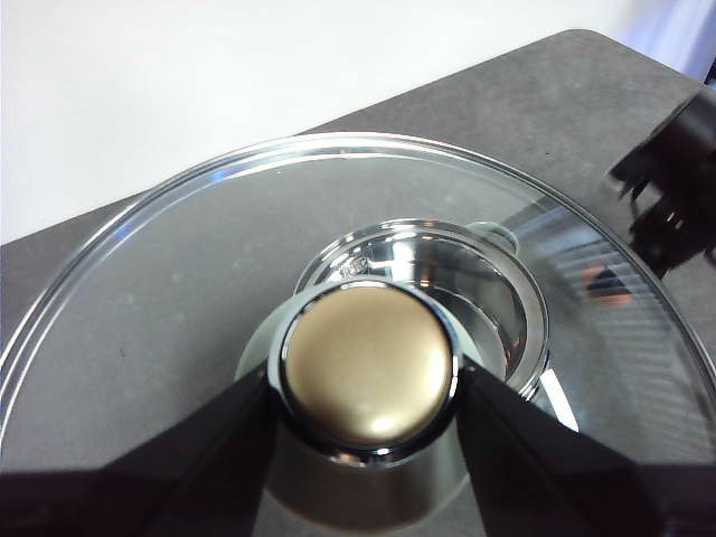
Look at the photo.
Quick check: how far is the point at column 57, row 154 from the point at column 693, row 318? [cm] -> 85.9 cm
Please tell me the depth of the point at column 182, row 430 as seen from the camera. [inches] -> 3.6 in
